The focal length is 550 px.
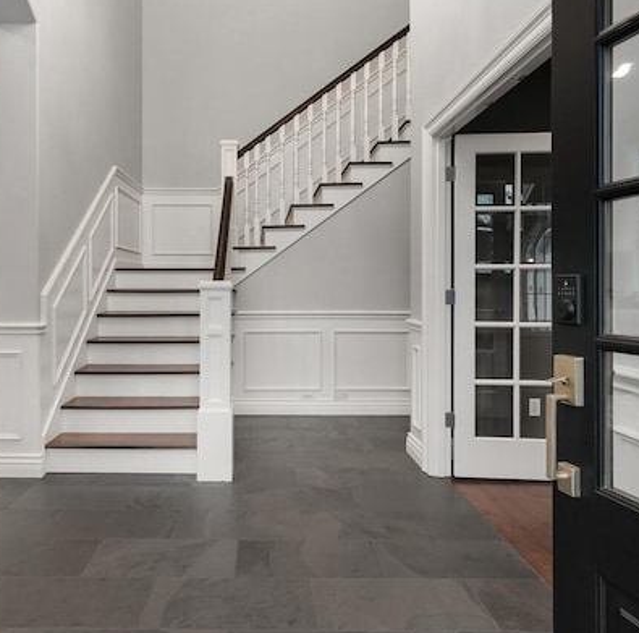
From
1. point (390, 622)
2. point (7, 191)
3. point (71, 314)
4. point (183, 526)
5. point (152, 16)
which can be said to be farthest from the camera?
point (152, 16)

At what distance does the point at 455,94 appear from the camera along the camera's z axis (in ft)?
9.53

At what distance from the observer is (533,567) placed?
8.02 ft

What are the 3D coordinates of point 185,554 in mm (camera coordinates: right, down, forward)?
(-590, 1020, 2387)

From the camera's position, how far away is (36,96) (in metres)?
3.18

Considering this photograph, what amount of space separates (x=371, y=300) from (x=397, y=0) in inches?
139

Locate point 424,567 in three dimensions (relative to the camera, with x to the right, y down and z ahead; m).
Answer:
(0.42, 1.02, 2.39)

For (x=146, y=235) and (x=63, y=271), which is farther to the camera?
(x=146, y=235)

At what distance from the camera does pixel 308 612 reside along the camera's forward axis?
6.59 feet

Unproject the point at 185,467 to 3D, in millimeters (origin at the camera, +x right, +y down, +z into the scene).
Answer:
(-836, 913, 3356)

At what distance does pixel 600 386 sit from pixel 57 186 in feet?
11.4

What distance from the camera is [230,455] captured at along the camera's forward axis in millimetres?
3283

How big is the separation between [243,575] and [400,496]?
1187 millimetres

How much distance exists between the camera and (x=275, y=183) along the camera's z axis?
17.4ft

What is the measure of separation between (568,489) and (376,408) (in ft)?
12.3

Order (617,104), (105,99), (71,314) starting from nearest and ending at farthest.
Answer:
(617,104) → (71,314) → (105,99)

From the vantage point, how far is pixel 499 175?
11.1 feet

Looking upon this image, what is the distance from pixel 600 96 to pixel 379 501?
238 cm

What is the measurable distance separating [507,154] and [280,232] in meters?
2.17

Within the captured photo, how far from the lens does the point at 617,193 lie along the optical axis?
3.93ft

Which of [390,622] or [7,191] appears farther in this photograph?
[7,191]

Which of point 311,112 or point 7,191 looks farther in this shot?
point 311,112

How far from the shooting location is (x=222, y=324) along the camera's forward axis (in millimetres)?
3255
